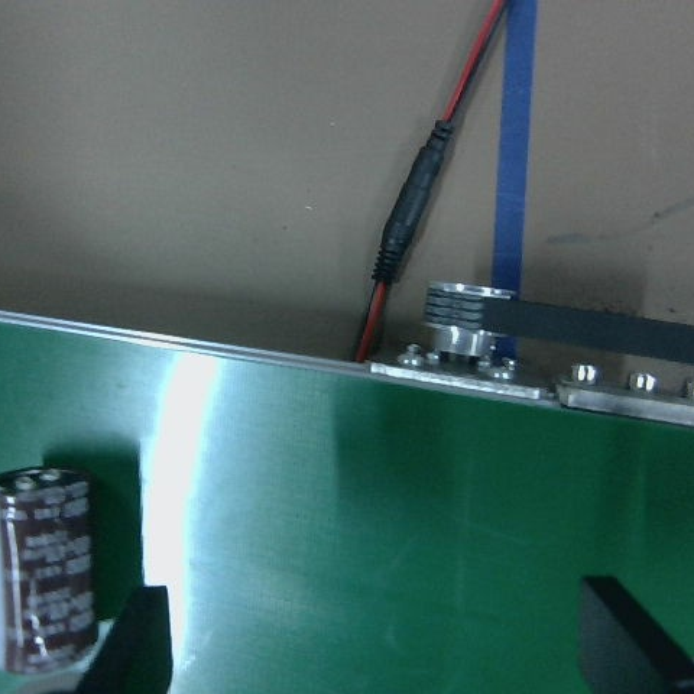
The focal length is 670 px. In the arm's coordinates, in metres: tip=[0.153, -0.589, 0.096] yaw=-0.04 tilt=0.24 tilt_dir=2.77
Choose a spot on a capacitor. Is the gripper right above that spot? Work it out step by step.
Capacitor: pixel (42, 628)
Going straight down, the gripper lands at: (385, 557)
Offset right in the image: about -0.098 m
Offset up in the image: about -0.021 m
Image right, in the arm's axes = (cos(yaw), sin(yaw)) = (cos(-0.04), sin(-0.04)) = (0.999, -0.040)
Image up, in the arm's axes = (-sin(yaw), cos(yaw)) = (0.040, 0.999)
Move = offset right * image right + offset up * image up = -0.098 * (0.999, -0.040) + (-0.021) * (0.040, 0.999) = (-0.099, -0.017) m
Goal = tip + move = (0.153, -0.589) + (-0.099, -0.017) = (0.054, -0.606) m
Length of the move = sqrt((-0.099)^2 + (-0.017)^2) = 0.100 m
Lined up (within 0.02 m)? 0.100 >= 0.02, so no
